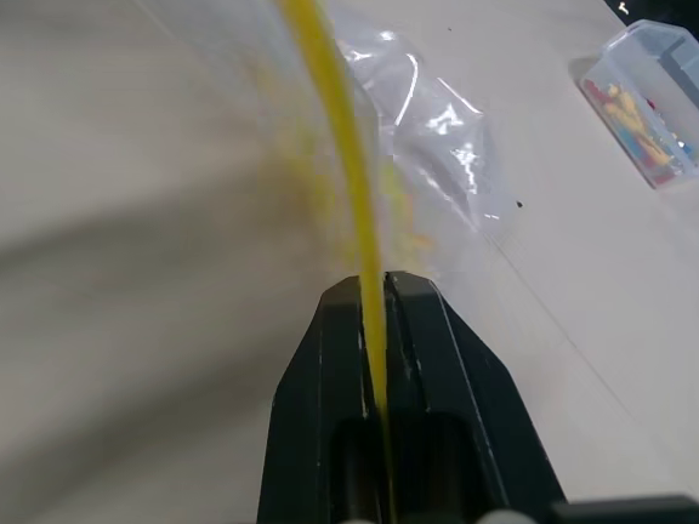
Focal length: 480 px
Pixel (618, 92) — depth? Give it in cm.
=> Estimated at 33.5 cm.
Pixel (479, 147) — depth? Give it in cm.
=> Estimated at 21.7 cm.
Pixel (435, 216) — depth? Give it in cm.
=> Estimated at 18.1 cm.
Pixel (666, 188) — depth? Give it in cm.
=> Estimated at 35.1 cm.
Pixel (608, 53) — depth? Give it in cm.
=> Estimated at 32.7 cm.
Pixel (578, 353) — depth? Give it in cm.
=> Estimated at 20.1 cm.
